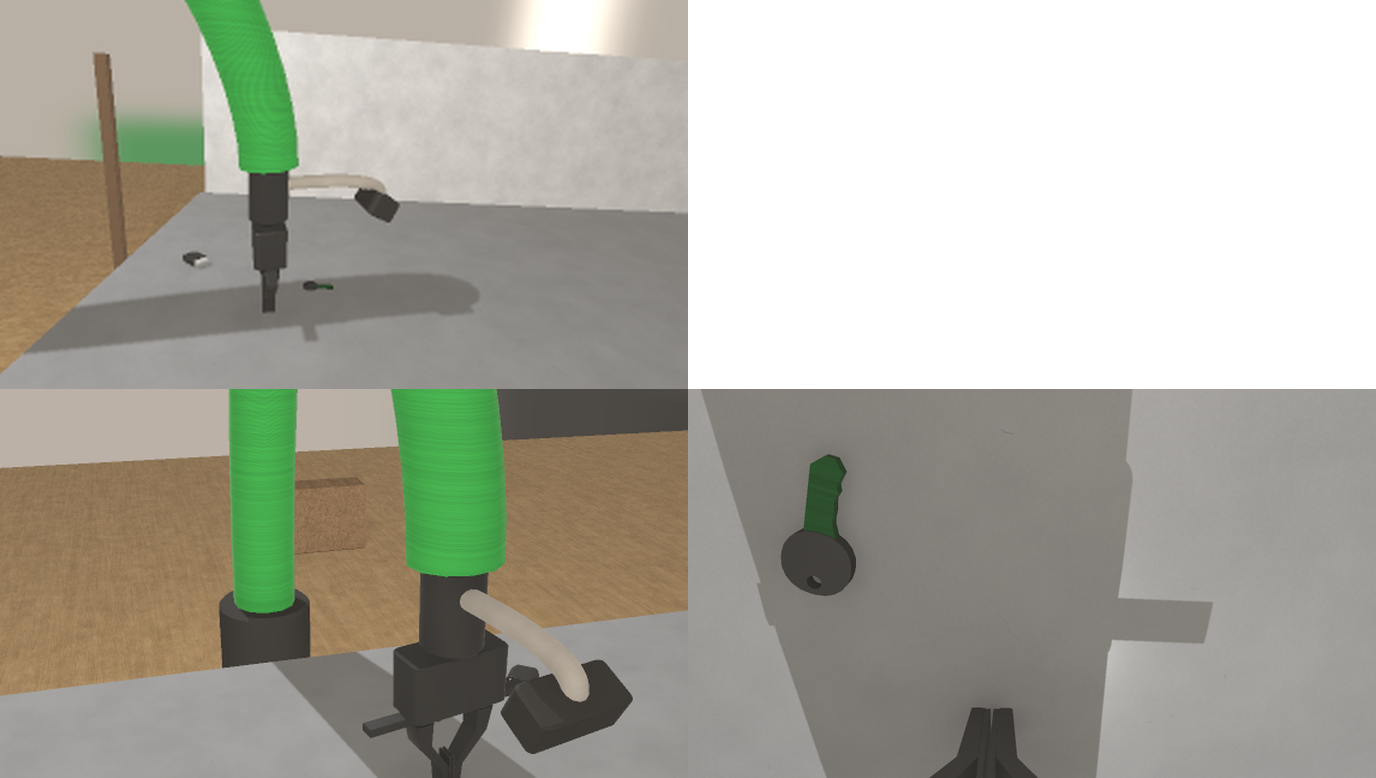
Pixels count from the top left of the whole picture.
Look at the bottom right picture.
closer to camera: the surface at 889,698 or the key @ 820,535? The key @ 820,535 is closer.
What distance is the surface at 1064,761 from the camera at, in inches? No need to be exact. It's roughly 6 in from the lens.
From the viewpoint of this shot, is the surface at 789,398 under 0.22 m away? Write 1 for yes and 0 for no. 1
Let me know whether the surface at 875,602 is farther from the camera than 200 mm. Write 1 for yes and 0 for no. 0
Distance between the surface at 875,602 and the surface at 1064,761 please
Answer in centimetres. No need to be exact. approx 8 cm
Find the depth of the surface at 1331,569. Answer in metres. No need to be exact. Around 0.13 m.
